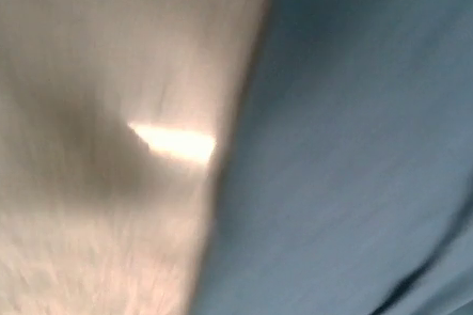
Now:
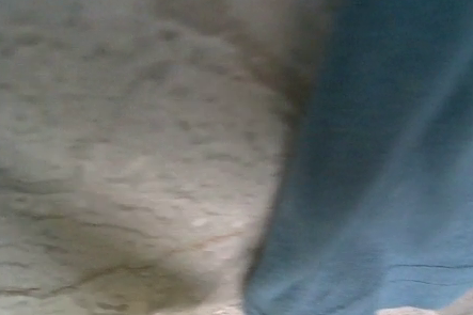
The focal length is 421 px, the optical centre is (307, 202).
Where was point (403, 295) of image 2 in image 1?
out of view
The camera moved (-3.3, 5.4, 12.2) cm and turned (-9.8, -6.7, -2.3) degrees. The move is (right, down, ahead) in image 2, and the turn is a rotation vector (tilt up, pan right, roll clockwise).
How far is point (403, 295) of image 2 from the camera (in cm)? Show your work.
In image 1: out of view, so can't triangulate
Estimated depth ≈ 11.5 cm
